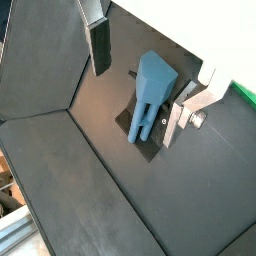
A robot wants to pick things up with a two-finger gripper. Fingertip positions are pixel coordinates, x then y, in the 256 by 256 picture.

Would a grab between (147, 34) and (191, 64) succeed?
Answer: No

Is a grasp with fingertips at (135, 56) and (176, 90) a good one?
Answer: Yes

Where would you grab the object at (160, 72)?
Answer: [[137, 53], [172, 96]]

